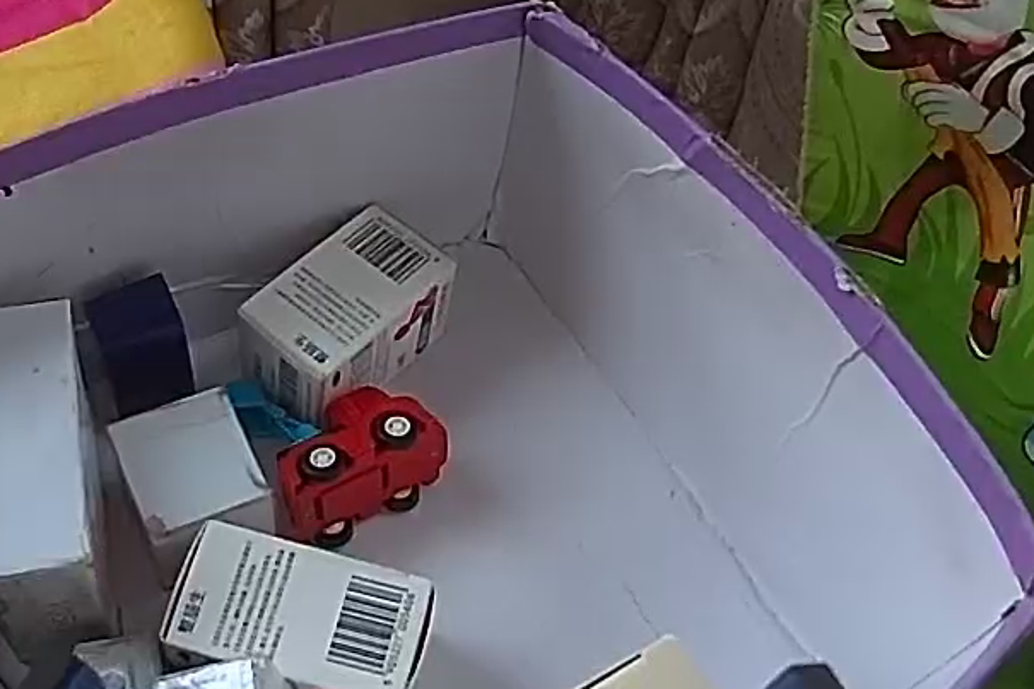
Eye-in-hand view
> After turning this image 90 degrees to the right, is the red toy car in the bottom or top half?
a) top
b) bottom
a
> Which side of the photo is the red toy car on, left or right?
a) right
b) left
b
